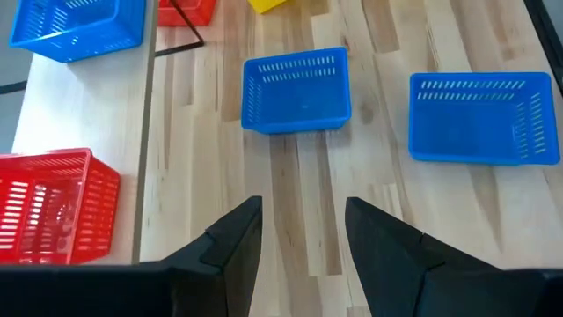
> Measuring sideways from the gripped blue basket at pixel (484, 114), which edge of the frame, right or left, could a ruler reach only in the longest distance?
A: left
B: right
A: left
> For someone standing in front of the camera and facing it, is the red basket at pixel (59, 185) to their left or right?
A: right
B: left
A: right
